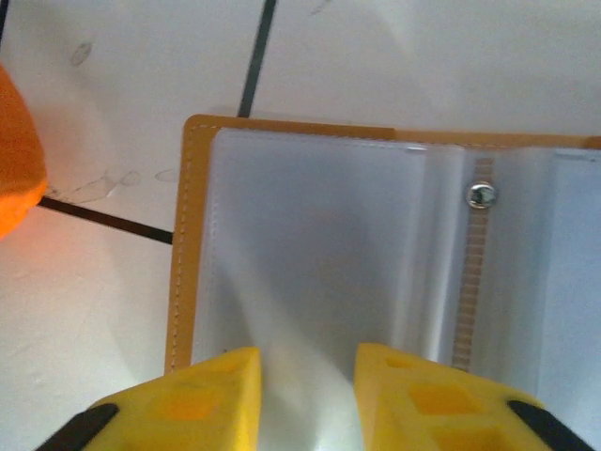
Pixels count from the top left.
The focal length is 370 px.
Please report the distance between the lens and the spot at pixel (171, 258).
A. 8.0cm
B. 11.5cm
B.

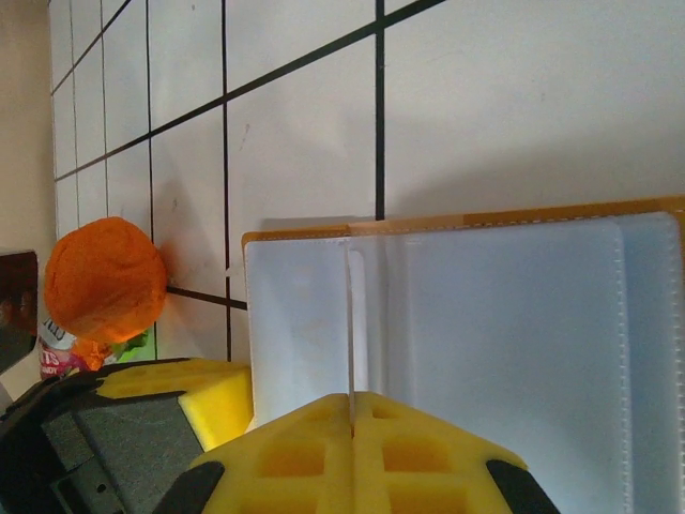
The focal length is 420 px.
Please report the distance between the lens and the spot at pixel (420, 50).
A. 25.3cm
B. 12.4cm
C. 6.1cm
B.

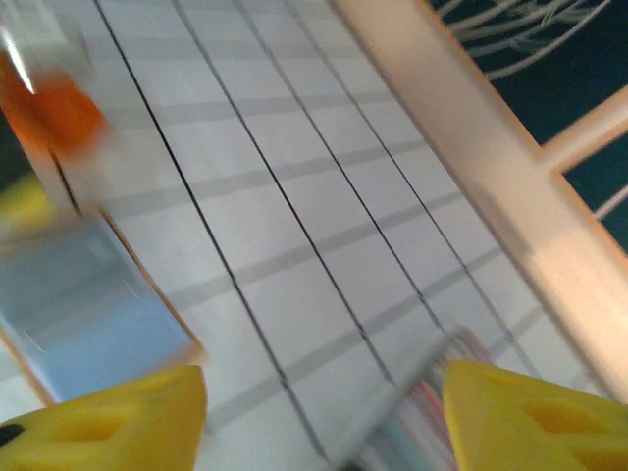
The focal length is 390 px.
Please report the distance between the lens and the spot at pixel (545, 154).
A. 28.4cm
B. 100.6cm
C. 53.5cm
C.

